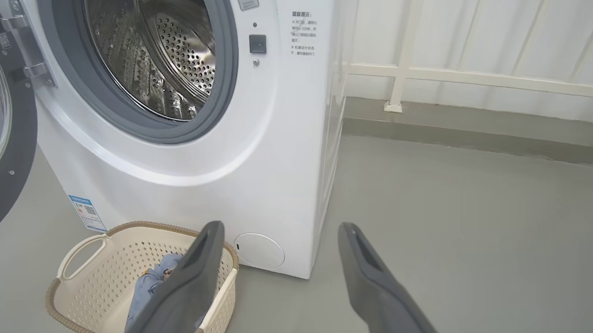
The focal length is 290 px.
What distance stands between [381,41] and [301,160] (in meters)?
0.98

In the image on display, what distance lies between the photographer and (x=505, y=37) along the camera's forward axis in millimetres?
1140

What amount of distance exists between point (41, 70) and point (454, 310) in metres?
0.87

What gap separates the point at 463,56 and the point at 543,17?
243mm

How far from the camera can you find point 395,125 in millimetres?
1176

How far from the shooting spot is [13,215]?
74.6cm

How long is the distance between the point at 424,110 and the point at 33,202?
144.2 cm

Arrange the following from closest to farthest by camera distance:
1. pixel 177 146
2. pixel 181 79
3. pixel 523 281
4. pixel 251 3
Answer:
pixel 251 3, pixel 177 146, pixel 523 281, pixel 181 79

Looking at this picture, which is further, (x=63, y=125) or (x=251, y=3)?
(x=63, y=125)

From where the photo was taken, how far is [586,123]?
1.21 meters

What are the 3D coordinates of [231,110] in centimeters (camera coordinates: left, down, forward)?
(10.1, -8.3, 44.7)

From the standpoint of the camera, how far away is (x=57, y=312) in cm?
37.9

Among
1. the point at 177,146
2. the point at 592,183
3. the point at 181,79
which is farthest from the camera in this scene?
the point at 592,183

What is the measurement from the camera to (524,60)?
108.4 centimetres

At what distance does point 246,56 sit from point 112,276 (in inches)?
19.19

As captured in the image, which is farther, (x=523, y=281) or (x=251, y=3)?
(x=523, y=281)

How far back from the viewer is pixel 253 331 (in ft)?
1.65

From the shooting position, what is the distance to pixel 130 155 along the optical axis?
0.54 metres

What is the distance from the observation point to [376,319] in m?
0.08

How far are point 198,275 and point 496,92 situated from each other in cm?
150.6

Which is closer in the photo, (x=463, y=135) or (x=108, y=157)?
(x=108, y=157)

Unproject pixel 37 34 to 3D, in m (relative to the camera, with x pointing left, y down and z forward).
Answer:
(0.417, -0.216, 0.454)

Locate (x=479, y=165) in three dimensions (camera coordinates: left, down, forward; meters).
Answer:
(-0.616, 0.000, 1.040)
